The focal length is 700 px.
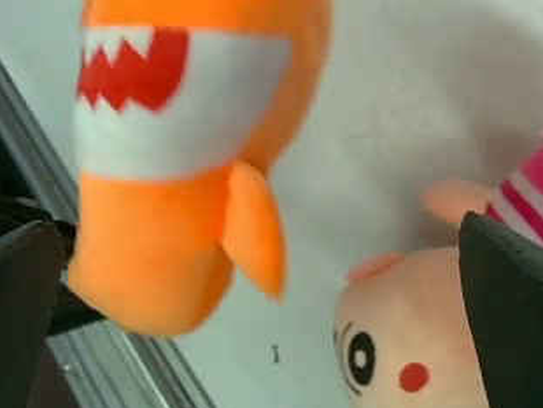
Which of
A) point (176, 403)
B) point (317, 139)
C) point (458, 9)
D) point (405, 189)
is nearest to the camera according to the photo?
point (458, 9)

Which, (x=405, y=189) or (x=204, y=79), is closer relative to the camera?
(x=204, y=79)

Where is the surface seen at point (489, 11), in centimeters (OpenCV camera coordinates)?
(10.9, -9.7, 33.8)

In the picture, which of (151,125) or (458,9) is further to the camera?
(458,9)

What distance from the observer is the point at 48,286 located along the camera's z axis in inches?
5.71

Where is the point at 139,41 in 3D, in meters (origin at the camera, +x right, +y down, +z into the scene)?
(-0.041, -0.050, 0.210)

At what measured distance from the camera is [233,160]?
0.744ft

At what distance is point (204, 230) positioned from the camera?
236 millimetres

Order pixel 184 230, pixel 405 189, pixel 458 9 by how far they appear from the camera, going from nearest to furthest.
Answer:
pixel 184 230 → pixel 458 9 → pixel 405 189

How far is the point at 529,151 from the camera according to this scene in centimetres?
33.0

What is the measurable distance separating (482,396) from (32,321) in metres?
0.18

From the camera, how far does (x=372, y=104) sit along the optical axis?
38.7cm

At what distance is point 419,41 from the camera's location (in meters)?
0.36

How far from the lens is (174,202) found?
23.0 cm

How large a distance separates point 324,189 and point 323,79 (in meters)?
0.07

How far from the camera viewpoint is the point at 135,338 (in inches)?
21.41

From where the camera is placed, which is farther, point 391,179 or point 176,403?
point 176,403

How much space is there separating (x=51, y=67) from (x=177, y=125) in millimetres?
430

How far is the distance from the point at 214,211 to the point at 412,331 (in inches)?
3.84

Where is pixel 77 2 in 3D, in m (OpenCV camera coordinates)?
(-0.163, -0.169, 0.571)

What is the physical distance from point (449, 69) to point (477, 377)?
0.539 feet

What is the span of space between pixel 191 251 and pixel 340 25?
210 mm

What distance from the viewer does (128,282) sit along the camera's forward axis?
24.9 cm
